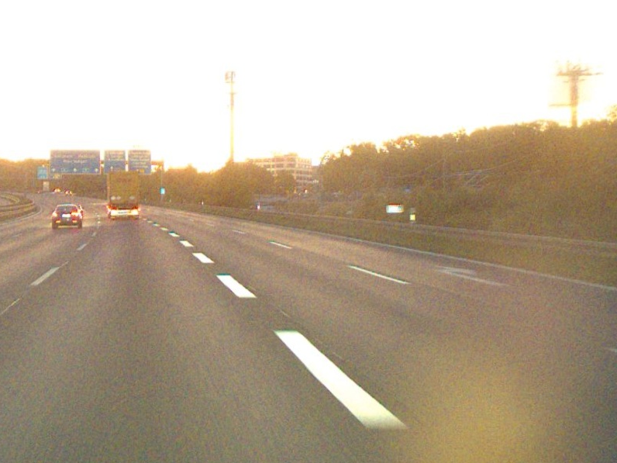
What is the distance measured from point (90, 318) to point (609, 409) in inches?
350

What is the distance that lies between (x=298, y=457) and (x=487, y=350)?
629cm

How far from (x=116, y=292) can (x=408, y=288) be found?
5474 mm

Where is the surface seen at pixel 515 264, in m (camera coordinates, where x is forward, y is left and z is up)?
(31.87, -5.10, -0.76)

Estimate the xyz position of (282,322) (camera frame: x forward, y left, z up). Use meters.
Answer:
(16.84, 0.35, -1.15)

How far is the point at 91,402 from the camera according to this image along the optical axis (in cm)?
990

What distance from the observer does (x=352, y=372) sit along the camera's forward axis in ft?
38.7

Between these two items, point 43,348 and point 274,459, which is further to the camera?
point 43,348

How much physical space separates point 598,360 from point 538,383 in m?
2.03

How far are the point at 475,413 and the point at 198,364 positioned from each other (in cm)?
339

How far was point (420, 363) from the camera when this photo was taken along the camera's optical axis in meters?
12.7

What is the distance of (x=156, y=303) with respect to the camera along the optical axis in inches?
770

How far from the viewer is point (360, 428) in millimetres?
8898

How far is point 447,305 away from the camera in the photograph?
64.4 ft

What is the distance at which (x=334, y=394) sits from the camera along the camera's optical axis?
10495 millimetres

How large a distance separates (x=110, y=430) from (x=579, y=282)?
59.3 feet

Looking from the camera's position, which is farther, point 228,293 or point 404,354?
point 228,293

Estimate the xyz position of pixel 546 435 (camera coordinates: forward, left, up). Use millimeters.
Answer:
(8808, -1604, -1321)

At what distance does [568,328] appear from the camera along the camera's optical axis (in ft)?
53.8

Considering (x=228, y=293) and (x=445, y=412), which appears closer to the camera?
(x=445, y=412)

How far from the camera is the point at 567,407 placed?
394 inches

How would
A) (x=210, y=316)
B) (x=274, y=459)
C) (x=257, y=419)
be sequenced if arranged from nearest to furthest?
1. (x=274, y=459)
2. (x=257, y=419)
3. (x=210, y=316)

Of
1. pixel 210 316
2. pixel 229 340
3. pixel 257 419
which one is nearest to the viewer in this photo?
pixel 257 419
